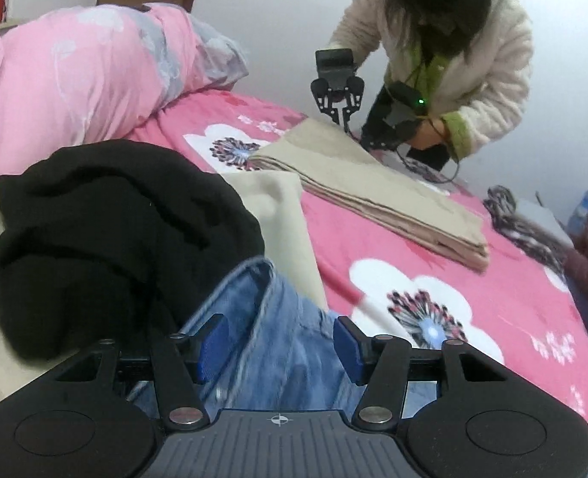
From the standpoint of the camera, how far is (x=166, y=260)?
16.9 centimetres

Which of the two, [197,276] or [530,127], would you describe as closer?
[197,276]

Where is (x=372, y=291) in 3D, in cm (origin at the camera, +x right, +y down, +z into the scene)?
(9.4, 6.2, 37.3)

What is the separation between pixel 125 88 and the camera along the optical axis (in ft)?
1.304

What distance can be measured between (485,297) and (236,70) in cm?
87.6

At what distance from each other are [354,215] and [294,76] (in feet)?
3.810

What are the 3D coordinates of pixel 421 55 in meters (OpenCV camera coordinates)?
(0.315, -0.450, 0.651)

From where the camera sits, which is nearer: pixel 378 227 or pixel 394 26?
pixel 378 227

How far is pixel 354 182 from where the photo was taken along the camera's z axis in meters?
0.547

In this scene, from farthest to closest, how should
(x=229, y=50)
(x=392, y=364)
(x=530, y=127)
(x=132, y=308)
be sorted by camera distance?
(x=530, y=127), (x=229, y=50), (x=132, y=308), (x=392, y=364)

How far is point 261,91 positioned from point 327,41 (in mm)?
417

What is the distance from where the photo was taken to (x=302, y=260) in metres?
0.292

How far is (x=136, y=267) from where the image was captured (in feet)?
0.506

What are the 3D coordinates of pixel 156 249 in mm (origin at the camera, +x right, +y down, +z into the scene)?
(-77, 5, 168)

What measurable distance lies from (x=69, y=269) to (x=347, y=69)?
2.342 ft

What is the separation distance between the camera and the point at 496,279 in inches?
20.30

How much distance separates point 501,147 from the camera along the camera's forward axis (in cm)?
125.9

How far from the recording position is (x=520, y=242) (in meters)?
0.664

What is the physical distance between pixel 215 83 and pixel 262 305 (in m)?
0.825

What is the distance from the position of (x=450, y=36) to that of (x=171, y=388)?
0.819 meters

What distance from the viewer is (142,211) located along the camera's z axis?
0.170 m

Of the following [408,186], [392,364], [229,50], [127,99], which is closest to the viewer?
[392,364]

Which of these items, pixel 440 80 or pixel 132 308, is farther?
pixel 440 80
